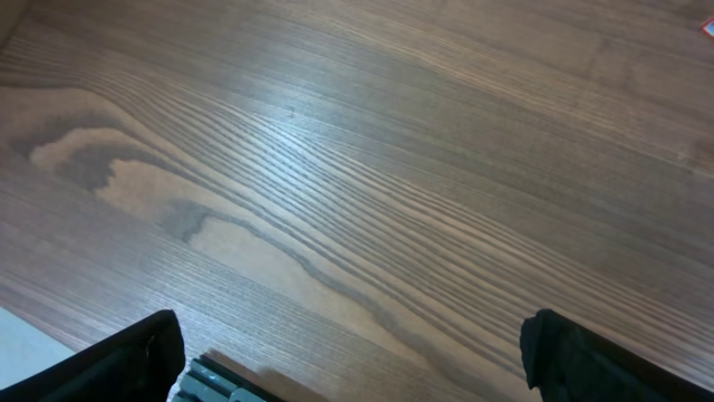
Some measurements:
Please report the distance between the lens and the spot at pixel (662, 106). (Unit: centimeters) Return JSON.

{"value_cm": 34.8}

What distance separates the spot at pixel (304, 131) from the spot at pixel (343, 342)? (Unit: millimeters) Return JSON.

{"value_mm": 214}

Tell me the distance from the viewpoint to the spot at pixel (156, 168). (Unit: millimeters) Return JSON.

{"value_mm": 391}

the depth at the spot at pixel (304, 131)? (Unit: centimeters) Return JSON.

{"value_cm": 38.1}

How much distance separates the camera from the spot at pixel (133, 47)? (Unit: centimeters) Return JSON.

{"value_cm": 42.2}

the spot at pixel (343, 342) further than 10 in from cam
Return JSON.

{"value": true}

